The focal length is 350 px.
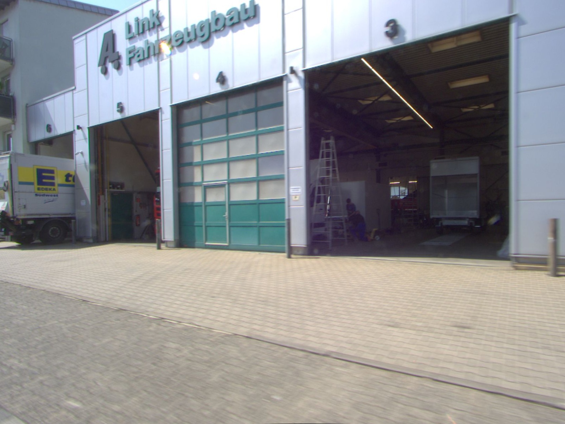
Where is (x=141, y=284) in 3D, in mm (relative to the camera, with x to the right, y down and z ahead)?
(-2681, 1336, 6778)

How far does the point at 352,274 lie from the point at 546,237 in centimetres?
366

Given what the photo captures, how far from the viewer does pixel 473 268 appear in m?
6.79

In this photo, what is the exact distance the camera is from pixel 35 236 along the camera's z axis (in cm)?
1680

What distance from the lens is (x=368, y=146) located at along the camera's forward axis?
30.9 metres

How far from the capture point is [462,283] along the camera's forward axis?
18.7ft

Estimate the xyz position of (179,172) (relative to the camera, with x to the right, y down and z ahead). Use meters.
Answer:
(-3.58, -1.34, 12.44)

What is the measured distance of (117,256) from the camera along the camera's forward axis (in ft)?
34.9

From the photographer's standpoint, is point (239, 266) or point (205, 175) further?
point (205, 175)

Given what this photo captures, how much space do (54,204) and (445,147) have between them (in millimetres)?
26062

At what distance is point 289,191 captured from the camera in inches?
373

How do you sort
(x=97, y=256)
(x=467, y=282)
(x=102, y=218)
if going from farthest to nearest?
(x=102, y=218)
(x=97, y=256)
(x=467, y=282)

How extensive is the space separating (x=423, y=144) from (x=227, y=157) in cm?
2192

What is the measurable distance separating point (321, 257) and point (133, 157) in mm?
12964

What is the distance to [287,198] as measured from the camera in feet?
31.1

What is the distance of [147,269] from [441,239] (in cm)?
1098

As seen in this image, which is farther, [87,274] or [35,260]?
[35,260]

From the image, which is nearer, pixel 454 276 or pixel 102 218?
pixel 454 276

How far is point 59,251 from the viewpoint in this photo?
12479 millimetres

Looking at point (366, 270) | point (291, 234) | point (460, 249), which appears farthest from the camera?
point (460, 249)

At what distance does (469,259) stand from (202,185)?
8.26 m

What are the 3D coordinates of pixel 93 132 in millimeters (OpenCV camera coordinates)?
(-7997, -3248, 15383)

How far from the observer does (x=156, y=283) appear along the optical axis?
6.80 m
